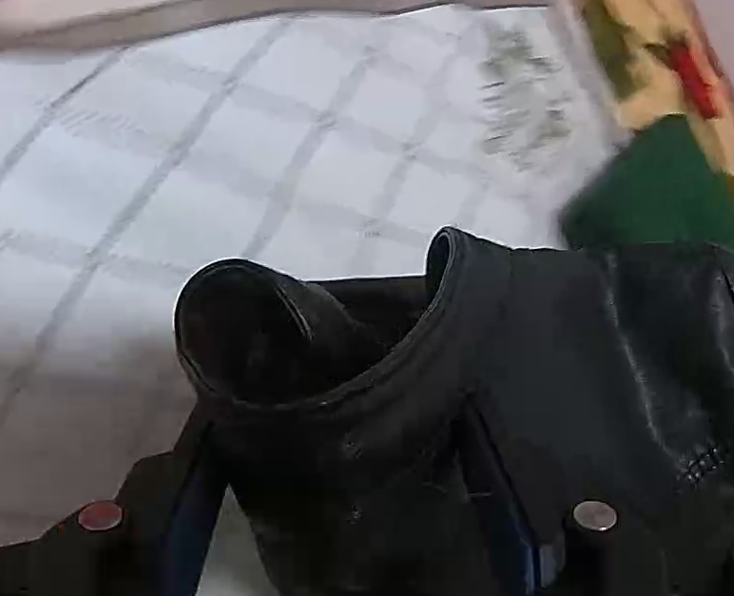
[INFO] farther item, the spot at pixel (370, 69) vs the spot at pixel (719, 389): spot at pixel (370, 69)
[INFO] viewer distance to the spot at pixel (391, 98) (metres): 0.345
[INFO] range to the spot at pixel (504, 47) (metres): 0.443
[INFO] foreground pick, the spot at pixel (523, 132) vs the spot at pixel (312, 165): spot at pixel (312, 165)
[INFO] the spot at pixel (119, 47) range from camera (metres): 0.239
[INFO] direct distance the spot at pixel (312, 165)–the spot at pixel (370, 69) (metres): 0.087
